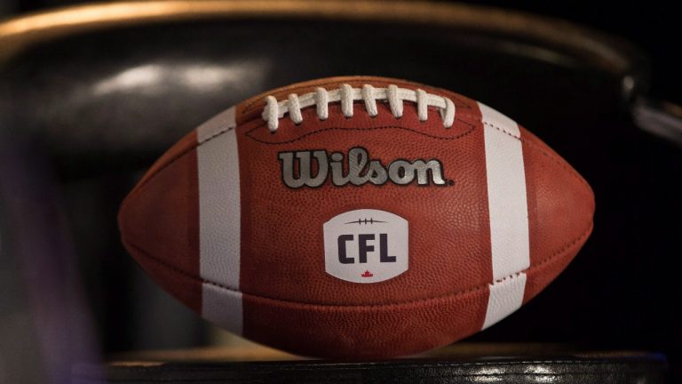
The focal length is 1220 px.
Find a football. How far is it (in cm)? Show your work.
Location: (356, 219)
Opposite edges: (122, 222), (590, 212)
Span in the image = sqrt((590 - 122)^2 + (222 - 212)^2) = 468 px
Real span: about 27.2 cm
Distance from the camera = focal length * real span / span in the image = 1220 * 27.2 / 468 = 70.9 cm
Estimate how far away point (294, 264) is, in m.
0.69
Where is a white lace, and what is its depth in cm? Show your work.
Location: (352, 97)
Opposite edges: (263, 109), (451, 100)
Span in the image = sqrt((451 - 263)^2 + (109 - 100)^2) = 188 px
Real span: about 11.1 cm
Distance from the camera = focal length * real span / span in the image = 1220 * 11.1 / 188 = 72.0 cm
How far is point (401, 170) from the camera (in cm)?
70.0
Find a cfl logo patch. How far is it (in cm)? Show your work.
Location: (366, 245)
Opposite edges: (324, 248), (408, 244)
Span in the image = sqrt((408 - 324)^2 + (248 - 244)^2) = 84 px
Real span: about 4.7 cm
Distance from the camera = focal length * real span / span in the image = 1220 * 4.7 / 84 = 68.3 cm
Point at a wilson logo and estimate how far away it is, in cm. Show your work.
Location: (355, 170)
Opposite edges: (281, 164), (451, 182)
Span in the image = sqrt((451 - 281)^2 + (182 - 164)^2) = 171 px
Real span: about 9.8 cm
Distance from the camera = focal length * real span / span in the image = 1220 * 9.8 / 171 = 69.9 cm
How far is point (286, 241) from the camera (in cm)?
69.3
